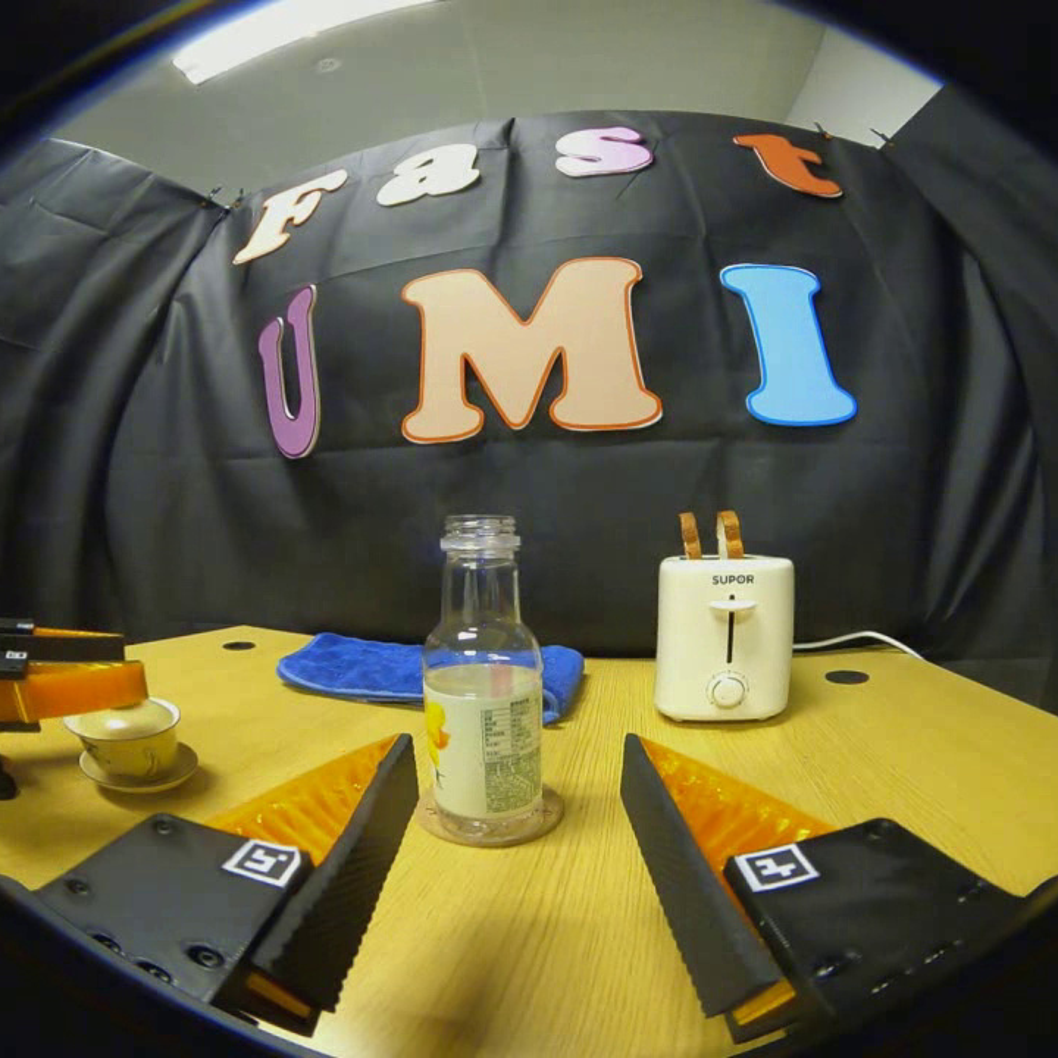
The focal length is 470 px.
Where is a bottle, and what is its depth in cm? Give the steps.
Pixel: (482, 720)
Edges: (423, 680), (540, 679)
Apparent size = √((540 − 423)² + (680 − 679)²) = 117 px
Actual size ≈ 5.1 cm
Distance from the camera = focal length × actual size / apparent size = 470 × 5.1 / 117 = 20.5 cm
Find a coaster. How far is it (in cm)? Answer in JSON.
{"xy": [492, 828], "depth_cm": 19.6}
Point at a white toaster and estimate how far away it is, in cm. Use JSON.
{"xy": [725, 639], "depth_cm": 34.5}
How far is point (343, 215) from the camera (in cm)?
70.0
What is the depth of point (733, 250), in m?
0.51
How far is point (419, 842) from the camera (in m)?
0.20
